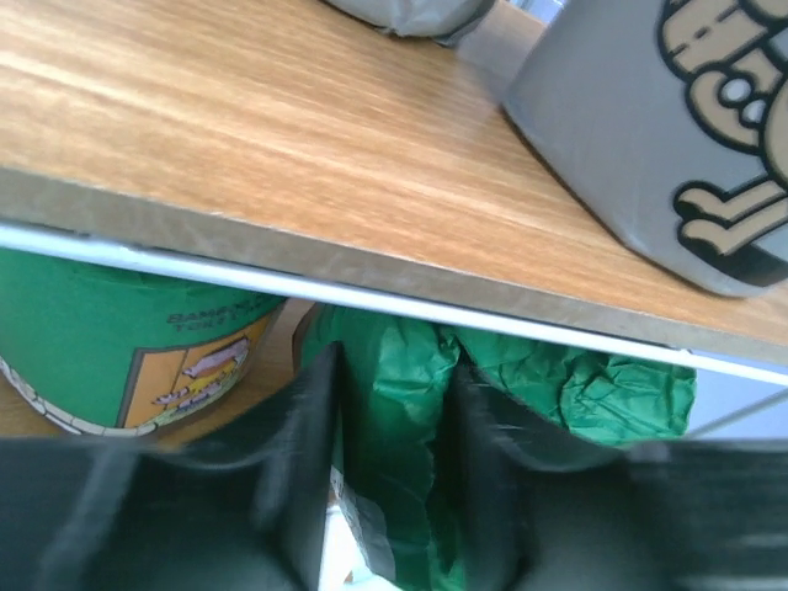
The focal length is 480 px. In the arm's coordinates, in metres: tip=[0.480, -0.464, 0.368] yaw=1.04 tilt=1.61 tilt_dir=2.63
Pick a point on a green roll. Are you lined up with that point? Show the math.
Green roll: pixel (113, 351)
Where the gripper would land if it went straight down: (393, 358)
Error right in the picture ~ -0.076 m
Error up in the picture ~ -0.009 m
Picture right, in the arm's axes = (cos(yaw), sin(yaw)) = (cos(1.04), sin(1.04)) = (0.506, 0.862)
Picture up, in the arm's axes = (-sin(yaw), cos(yaw)) = (-0.862, 0.506)
Move = error right * picture right + error up * picture up = -0.076 * (0.506, 0.862) + (-0.009) * (-0.862, 0.506) = (-0.031, -0.070) m
Target = tip + move = (0.480, -0.464) + (-0.031, -0.070) = (0.449, -0.534) m
Distance to move = sqrt((-0.031)**2 + (-0.070)**2) = 0.077 m
Lined up (within 0.02 m)? 0.077 >= 0.02, so no
